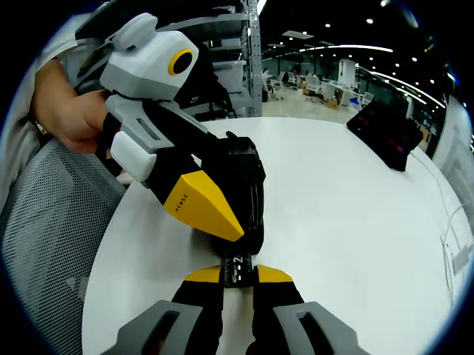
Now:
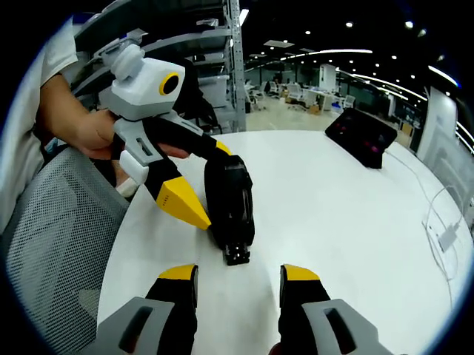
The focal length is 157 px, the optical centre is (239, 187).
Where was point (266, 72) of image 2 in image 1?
[284, 63]
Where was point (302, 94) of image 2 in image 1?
[320, 87]
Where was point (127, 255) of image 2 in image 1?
[115, 249]
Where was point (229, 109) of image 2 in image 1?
[245, 95]
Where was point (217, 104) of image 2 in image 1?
[232, 89]
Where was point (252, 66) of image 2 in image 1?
[270, 55]
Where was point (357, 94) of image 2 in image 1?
[376, 92]
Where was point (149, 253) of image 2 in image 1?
[138, 249]
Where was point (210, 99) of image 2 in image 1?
[225, 84]
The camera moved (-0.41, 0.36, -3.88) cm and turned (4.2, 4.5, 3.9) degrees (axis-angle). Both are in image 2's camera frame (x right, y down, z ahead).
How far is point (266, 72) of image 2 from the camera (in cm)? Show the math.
Match in image 1: (284, 63)
Lens distortion: too large to triangulate
Depth by eye: about 426.5 cm
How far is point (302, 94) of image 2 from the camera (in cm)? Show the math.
Match in image 1: (320, 87)
Lens distortion: too large to triangulate
Depth by eye: about 349.1 cm
